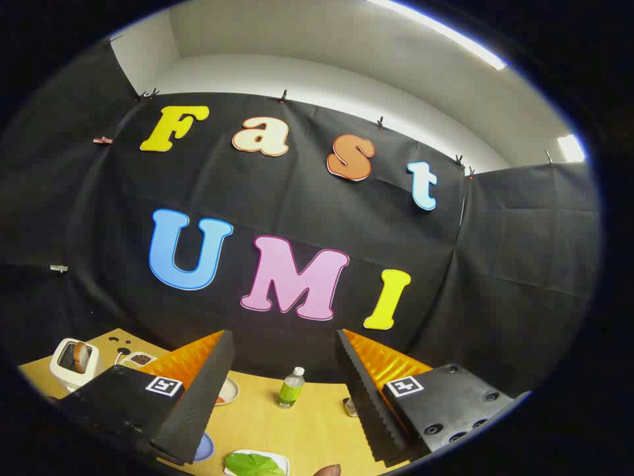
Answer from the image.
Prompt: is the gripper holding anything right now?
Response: no, the fingers are open with nothing between them.

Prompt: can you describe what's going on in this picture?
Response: a fisheye view looks past two dark gripper fingers with orange inner parts toward a light wooden table holding several small items. behind it hangs a black cloth backdrop with big colourful letters on it. there's a pale wall and bright ceiling lights above.

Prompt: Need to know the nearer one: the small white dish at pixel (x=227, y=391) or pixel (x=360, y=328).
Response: the small white dish at pixel (x=227, y=391)

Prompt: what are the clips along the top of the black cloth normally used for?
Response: holding fabric in place

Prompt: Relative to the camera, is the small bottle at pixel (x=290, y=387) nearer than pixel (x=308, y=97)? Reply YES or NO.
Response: YES

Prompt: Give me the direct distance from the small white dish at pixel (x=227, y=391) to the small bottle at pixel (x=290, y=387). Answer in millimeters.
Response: 236 mm

